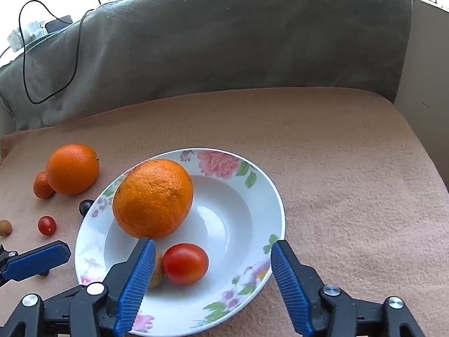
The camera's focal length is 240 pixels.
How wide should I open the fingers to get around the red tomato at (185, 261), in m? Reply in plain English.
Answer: Best guess: 0.032 m.
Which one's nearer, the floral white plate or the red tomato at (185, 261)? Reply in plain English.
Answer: Should be the red tomato.
